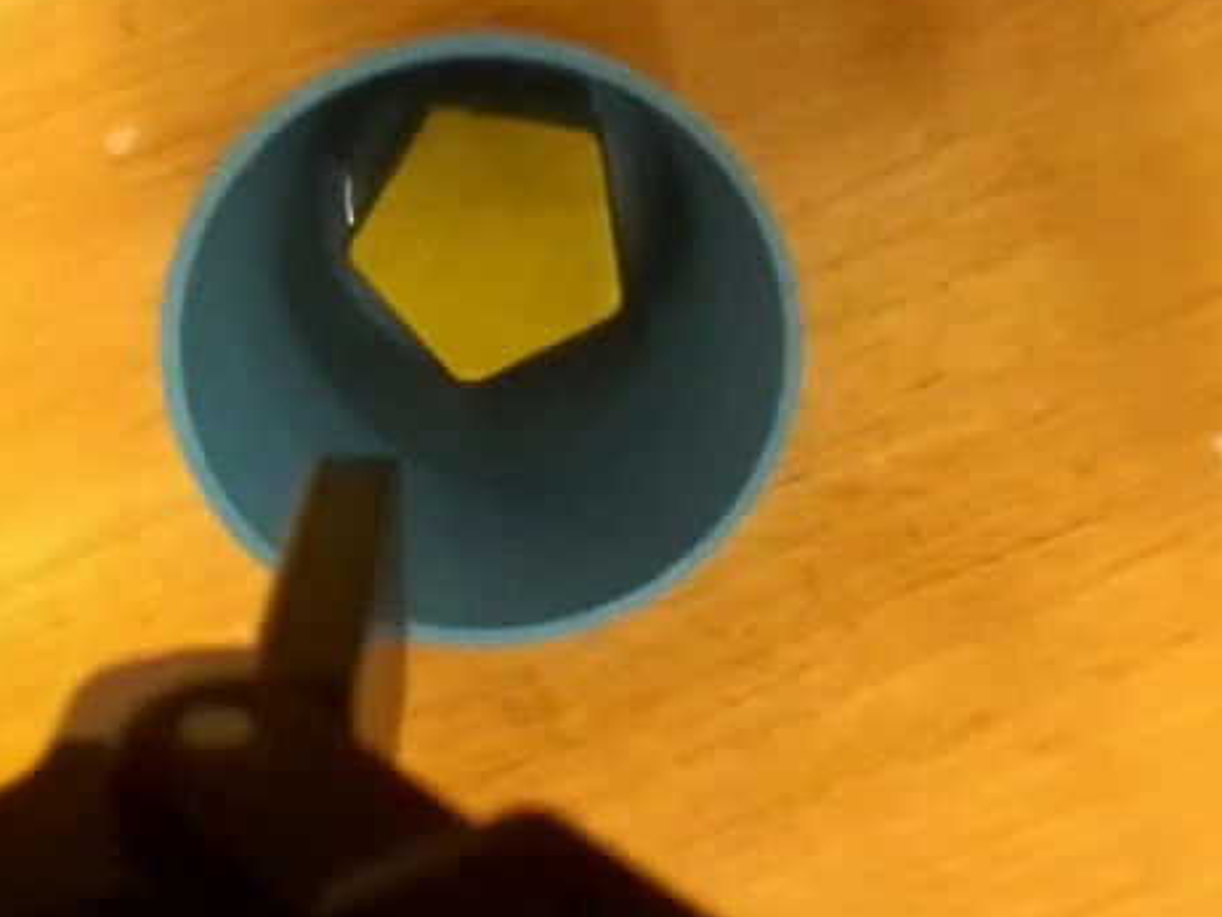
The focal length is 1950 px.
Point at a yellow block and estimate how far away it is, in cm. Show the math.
Location: (484, 243)
Edge pixels: (401, 323), (600, 142)
Size in pixels = √((600 - 401)² + (323 - 142)²) = 269 px
True size ≈ 4.4 cm
Depth = focal length · true size / size in pixels = 1950 · 4.4 / 269 = 31.9 cm
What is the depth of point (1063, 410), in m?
0.329
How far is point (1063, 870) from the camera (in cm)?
35.4
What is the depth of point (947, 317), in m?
0.324
